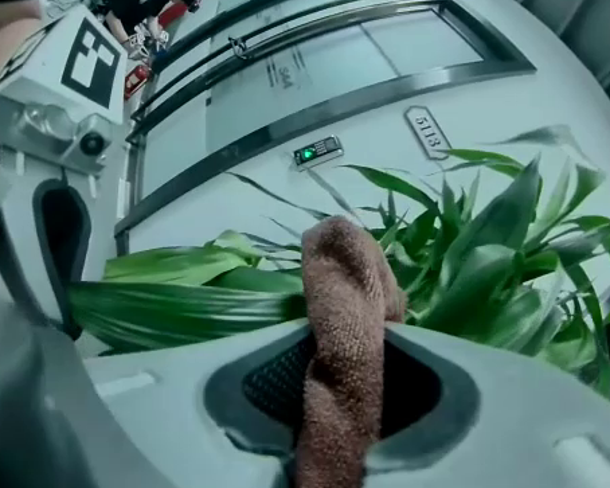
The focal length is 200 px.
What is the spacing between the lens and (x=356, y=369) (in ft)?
0.262

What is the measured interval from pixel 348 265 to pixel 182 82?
1.883 meters

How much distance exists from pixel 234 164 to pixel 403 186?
0.844 m

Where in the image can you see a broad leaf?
[184,311]

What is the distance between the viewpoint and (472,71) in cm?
51.8

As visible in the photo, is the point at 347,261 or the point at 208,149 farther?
the point at 208,149

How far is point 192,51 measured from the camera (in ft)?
4.237

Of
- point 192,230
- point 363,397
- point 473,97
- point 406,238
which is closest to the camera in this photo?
point 363,397

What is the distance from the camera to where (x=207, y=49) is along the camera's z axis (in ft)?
3.958

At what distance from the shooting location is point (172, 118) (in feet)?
4.013

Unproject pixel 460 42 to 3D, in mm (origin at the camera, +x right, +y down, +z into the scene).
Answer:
(808, -1116, 579)

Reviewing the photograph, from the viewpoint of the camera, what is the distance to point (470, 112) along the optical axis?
53.0 centimetres

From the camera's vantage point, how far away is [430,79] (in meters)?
0.594

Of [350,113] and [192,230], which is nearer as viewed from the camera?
[350,113]

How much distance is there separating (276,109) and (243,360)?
1095 millimetres

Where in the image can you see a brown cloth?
(343,301)

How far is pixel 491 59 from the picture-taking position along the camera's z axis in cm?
50.3

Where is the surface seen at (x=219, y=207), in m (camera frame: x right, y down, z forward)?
(-0.378, -0.152, 0.879)

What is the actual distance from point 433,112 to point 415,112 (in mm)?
73
